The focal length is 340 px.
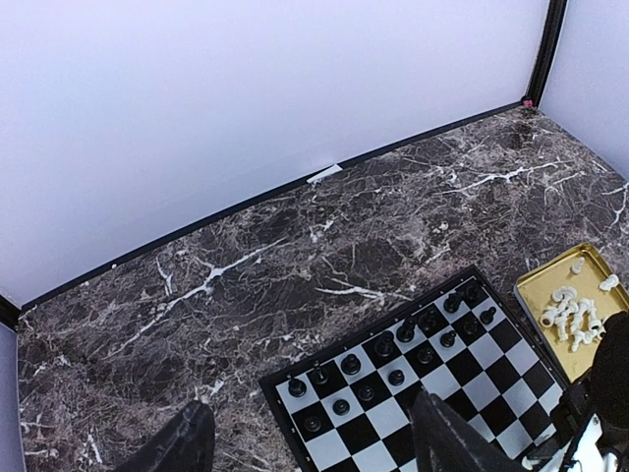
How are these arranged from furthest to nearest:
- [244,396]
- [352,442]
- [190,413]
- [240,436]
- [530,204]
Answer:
[530,204] > [244,396] > [240,436] > [352,442] > [190,413]

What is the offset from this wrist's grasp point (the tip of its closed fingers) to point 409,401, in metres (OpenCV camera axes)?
(0.096, 0.104, 0.195)

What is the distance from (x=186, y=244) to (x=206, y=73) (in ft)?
0.765

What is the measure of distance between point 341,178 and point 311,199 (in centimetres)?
6.2

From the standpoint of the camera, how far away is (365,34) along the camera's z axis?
1.330 feet

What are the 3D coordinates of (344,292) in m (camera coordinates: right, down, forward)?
(0.045, 0.064, 0.388)

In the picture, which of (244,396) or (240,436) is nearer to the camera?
(240,436)

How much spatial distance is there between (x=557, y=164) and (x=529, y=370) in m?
0.412

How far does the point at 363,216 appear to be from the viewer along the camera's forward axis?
457mm

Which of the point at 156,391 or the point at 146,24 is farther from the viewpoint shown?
the point at 156,391

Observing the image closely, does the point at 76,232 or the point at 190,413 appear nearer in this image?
the point at 190,413

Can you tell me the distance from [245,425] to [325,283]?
0.187 meters

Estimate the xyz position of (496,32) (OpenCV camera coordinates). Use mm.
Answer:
(362, -387, 488)

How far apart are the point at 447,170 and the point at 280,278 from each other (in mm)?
314

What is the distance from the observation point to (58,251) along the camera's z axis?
0.411 metres

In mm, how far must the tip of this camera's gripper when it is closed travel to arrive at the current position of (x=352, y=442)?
226

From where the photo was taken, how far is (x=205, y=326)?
0.377 m

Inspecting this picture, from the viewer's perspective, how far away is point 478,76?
21.64 inches

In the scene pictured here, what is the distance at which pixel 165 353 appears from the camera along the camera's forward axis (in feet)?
1.175

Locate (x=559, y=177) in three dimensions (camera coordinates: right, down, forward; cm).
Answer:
(44.7, -10.5, 47.2)

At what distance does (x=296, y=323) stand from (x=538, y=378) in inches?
10.93

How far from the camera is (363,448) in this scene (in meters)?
0.265

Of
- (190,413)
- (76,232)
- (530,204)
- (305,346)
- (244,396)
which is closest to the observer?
(190,413)

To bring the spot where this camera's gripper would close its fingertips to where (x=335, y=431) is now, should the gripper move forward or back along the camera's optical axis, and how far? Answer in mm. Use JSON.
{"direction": "forward", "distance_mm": 187}

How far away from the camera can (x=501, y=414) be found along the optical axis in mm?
262

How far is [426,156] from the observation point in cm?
52.5

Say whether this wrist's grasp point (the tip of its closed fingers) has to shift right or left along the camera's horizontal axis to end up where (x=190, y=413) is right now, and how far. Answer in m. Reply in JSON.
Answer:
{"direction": "left", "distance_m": 0.035}
